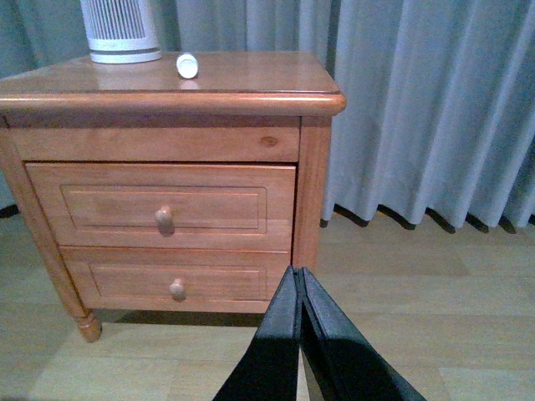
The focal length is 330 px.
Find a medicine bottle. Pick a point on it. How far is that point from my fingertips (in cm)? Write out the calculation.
Where the fingertips would meet: at (293, 279), depth: about 10.0 cm
Medicine bottle: at (186, 66), depth: about 46.5 cm
Ahead = object depth - fingertip depth = 46.5 - 10.0 = 36.5 cm
Right of the fingertips: about -12.1 cm
Down from the fingertips: about -21.7 cm
Distance = sqrt(ahead^2 + right^2 + down^2) = sqrt(36.5^2 + (-12.1)^2 + (-21.7)^2) = 44.2 cm
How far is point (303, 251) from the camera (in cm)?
52.7
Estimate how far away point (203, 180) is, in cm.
47.1
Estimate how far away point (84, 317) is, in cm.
62.7
